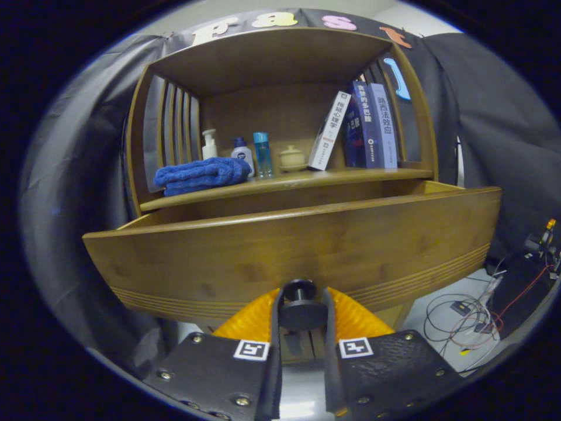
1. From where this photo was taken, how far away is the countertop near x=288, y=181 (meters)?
0.267
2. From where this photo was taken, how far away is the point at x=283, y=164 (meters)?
0.508
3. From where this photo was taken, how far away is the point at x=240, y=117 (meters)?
0.553
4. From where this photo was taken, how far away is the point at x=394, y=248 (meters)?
0.133
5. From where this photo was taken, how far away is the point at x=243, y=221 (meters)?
0.130
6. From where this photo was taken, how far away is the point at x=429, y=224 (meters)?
0.128
